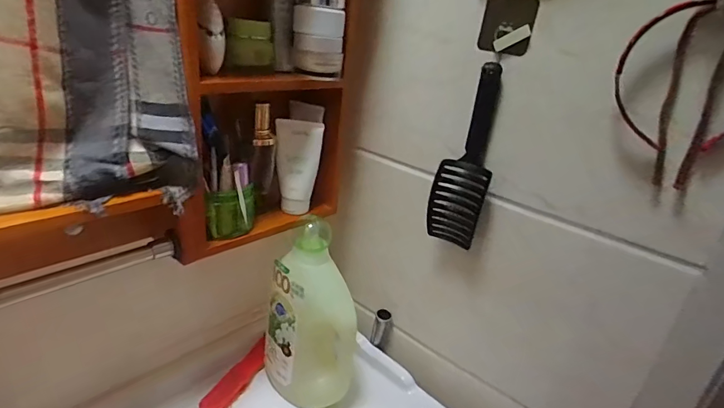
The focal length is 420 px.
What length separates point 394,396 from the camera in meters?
0.710

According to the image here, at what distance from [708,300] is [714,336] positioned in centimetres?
4.6

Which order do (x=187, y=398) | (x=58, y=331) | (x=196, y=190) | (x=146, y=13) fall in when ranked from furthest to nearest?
1. (x=187, y=398)
2. (x=58, y=331)
3. (x=196, y=190)
4. (x=146, y=13)

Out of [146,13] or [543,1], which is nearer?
[146,13]

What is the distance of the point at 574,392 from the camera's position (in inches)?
23.23

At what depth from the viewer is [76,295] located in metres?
0.631

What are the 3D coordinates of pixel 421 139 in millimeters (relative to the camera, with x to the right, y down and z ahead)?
(91, -99, 641)

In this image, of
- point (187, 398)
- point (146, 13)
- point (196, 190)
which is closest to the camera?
point (146, 13)

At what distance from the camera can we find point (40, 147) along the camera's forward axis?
0.394m

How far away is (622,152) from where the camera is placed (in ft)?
1.597

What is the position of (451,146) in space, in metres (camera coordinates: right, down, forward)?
(0.128, -0.081, 0.596)

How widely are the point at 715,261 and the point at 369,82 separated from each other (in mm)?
514

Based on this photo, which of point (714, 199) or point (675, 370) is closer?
point (714, 199)

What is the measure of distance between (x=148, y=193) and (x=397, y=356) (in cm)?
53.4

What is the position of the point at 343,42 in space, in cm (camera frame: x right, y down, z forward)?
(-2.5, -22.0, 57.1)

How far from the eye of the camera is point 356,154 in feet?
2.412

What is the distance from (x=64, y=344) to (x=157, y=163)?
37.1 centimetres

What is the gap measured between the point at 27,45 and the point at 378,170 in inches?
18.53

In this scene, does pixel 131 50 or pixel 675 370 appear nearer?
pixel 131 50

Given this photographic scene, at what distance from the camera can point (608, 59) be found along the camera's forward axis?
17.57 inches

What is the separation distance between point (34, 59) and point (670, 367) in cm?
73.3

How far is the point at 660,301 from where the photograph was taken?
473mm

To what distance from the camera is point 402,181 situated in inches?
26.28
